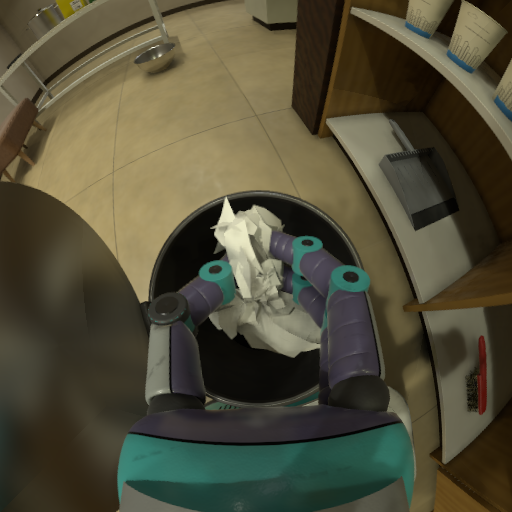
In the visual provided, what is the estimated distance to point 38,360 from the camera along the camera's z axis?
0.248 feet

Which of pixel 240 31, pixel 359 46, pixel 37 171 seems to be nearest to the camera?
pixel 359 46

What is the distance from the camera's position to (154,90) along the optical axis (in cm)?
83.2

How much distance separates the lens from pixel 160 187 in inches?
26.28

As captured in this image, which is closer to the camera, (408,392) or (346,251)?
(346,251)

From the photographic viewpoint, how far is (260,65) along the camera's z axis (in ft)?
2.706

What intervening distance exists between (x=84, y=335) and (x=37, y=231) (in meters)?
0.087

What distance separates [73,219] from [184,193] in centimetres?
53.1

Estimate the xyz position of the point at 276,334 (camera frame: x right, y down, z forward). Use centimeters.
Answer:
(1.0, 4.0, 10.8)

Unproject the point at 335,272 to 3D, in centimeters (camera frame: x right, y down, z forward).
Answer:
(2.9, 0.6, 7.7)

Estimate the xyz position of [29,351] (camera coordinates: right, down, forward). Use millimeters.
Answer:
(-134, 56, 72)

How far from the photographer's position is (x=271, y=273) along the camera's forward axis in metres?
0.100

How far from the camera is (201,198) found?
0.645 m

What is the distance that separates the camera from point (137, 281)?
596 millimetres

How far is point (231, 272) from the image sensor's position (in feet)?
0.324

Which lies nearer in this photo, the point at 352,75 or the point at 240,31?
the point at 352,75

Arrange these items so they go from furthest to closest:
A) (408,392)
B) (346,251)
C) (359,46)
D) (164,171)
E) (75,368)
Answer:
1. (164,171)
2. (408,392)
3. (359,46)
4. (346,251)
5. (75,368)

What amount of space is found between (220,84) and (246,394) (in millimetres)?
1117

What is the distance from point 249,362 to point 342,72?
72.1cm

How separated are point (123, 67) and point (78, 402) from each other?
1.928 metres

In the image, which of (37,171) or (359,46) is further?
(37,171)

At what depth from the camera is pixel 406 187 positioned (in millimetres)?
506

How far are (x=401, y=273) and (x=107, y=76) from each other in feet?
6.901
